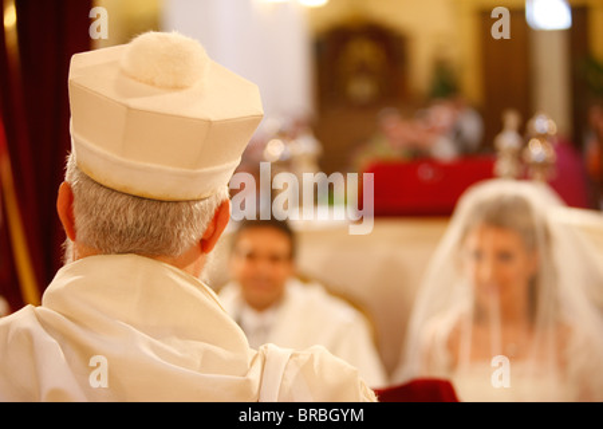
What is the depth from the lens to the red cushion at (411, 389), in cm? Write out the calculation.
Opposite edges: (373, 391), (455, 390)
Real size across the view ~ 14.0 cm
Apparent size = sqrt((455 - 373)**2 + (391 - 390)**2) = 82 px
Focal length ~ 1500 px
Distance from the camera = focal length * real size / apparent size = 1500 * 14.0 / 82 = 256.1 cm
